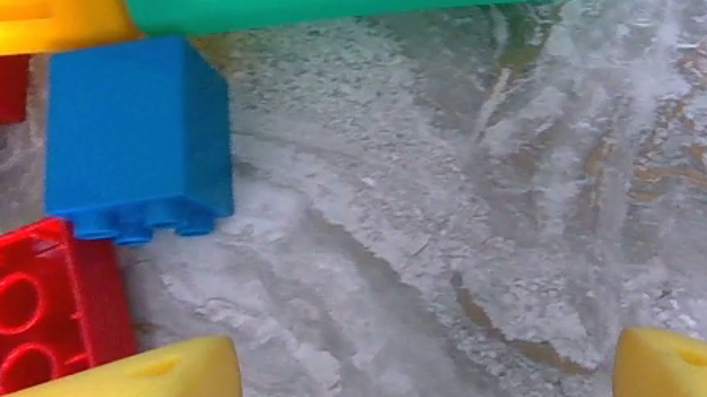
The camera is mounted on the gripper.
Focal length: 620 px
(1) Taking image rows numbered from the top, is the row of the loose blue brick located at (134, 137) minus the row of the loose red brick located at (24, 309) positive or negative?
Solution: negative
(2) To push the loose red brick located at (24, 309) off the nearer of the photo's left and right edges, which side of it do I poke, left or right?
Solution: right
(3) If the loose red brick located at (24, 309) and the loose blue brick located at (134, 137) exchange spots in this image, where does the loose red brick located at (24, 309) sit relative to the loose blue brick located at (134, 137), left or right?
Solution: right
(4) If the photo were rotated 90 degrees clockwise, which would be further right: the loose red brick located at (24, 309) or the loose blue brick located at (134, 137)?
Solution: the loose blue brick
